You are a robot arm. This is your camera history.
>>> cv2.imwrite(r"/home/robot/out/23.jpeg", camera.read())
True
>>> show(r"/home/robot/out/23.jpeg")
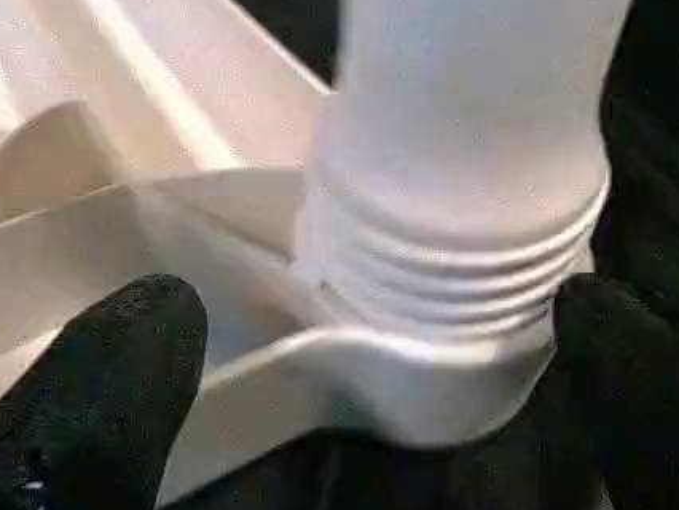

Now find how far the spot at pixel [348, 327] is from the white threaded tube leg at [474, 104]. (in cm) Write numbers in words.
Four centimetres
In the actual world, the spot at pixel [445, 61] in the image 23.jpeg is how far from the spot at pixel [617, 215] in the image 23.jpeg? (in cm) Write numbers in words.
Fourteen centimetres
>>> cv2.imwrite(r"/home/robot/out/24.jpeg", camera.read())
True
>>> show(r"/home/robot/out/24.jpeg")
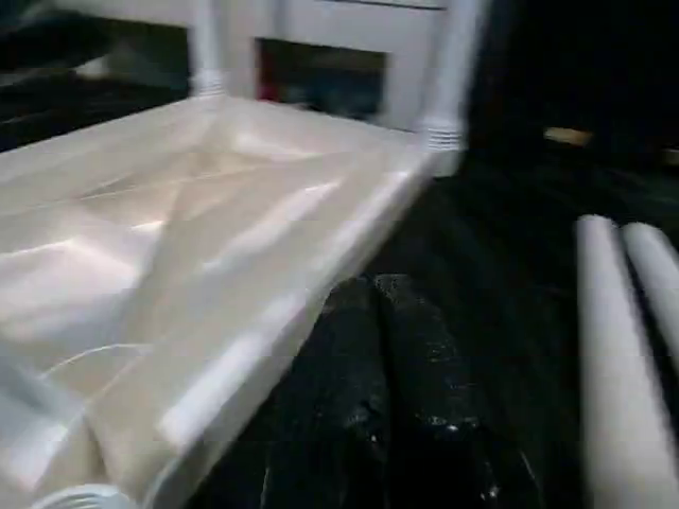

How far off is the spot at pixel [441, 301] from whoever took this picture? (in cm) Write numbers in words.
Thirty-four centimetres
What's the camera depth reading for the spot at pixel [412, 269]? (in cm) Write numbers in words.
Thirty-seven centimetres
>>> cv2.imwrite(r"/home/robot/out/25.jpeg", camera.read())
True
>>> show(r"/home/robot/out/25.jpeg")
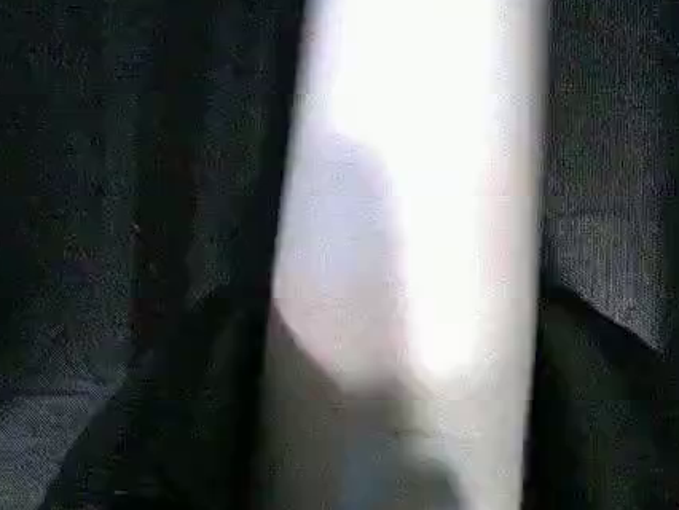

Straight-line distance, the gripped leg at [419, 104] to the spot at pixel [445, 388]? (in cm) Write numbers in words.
Four centimetres
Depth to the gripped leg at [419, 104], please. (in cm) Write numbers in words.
Nine centimetres
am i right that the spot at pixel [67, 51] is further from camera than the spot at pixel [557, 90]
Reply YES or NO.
YES
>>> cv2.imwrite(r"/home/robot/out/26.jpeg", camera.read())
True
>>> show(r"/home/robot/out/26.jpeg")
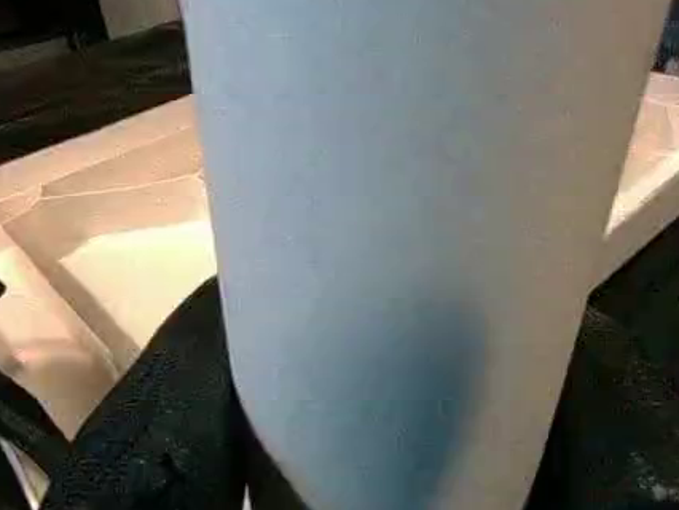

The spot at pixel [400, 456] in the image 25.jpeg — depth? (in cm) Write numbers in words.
Eight centimetres
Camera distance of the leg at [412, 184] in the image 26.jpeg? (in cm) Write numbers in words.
Five centimetres
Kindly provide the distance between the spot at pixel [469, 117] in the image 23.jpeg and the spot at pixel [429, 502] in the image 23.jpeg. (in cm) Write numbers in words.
Eight centimetres
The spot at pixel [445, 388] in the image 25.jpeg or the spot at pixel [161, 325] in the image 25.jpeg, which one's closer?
The spot at pixel [445, 388] in the image 25.jpeg
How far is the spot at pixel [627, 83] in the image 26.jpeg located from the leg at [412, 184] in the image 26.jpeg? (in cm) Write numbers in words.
Two centimetres
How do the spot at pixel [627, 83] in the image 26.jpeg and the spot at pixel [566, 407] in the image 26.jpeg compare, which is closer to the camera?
The spot at pixel [627, 83] in the image 26.jpeg
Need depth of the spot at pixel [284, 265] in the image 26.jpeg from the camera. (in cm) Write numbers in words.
Six centimetres
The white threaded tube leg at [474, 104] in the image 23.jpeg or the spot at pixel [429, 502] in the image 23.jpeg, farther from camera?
The spot at pixel [429, 502] in the image 23.jpeg
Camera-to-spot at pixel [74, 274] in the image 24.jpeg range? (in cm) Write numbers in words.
Thirty-four centimetres
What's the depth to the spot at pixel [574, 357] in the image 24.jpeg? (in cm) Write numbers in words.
Twenty-nine centimetres
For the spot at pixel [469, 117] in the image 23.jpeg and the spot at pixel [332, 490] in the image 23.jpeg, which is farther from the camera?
The spot at pixel [332, 490] in the image 23.jpeg
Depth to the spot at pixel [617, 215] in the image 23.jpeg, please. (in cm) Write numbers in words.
Twenty centimetres
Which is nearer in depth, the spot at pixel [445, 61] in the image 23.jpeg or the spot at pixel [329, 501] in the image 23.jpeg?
The spot at pixel [445, 61] in the image 23.jpeg
